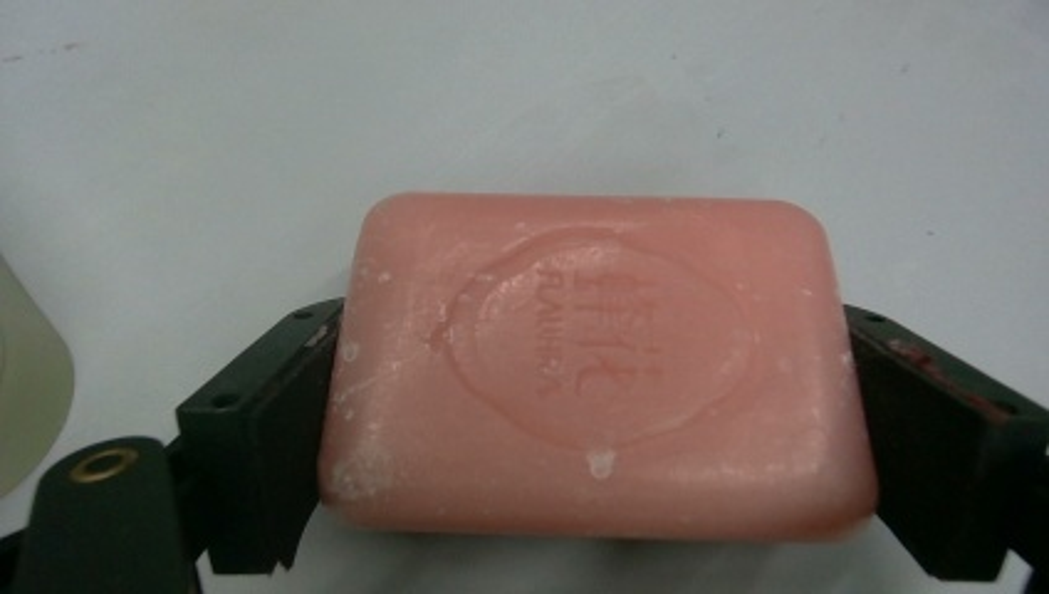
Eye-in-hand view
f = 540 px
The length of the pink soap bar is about 6.8 cm.
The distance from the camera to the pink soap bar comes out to 6.7 cm.
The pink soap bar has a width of 4.4 cm.
